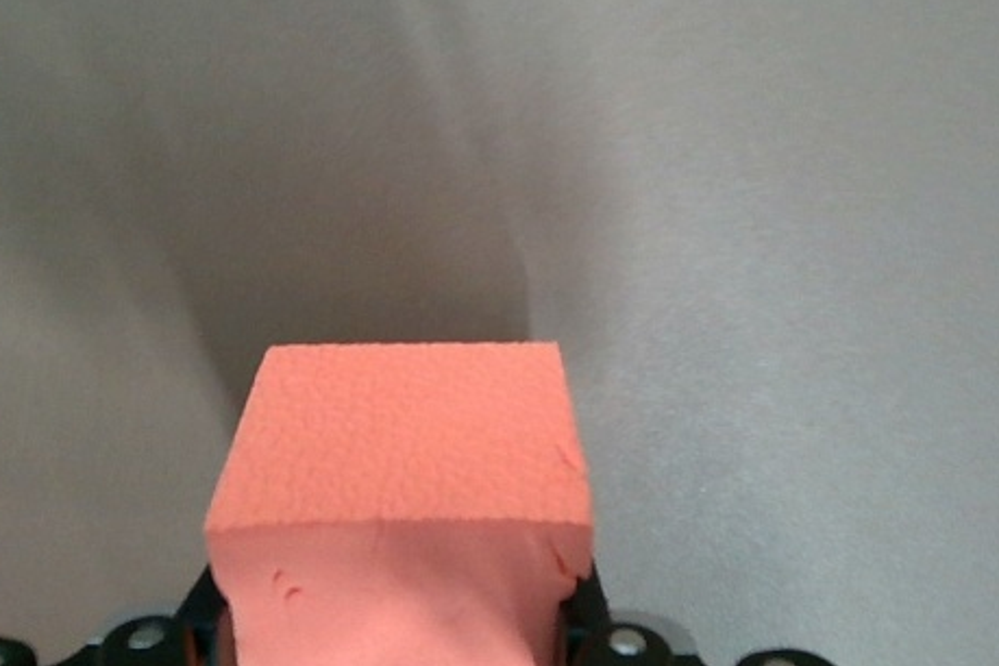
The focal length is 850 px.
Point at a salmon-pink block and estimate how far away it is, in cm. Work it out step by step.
Pixel: (399, 527)
Edges: (212, 565), (588, 565)
Span in pixels = 588 - 212 = 376 px
Physical span: about 5.5 cm
Distance from the camera = focal length * physical span / span in pixels = 850 * 5.5 / 376 = 12.4 cm
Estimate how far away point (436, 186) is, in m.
0.184
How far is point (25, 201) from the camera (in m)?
0.190
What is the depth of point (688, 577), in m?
0.205
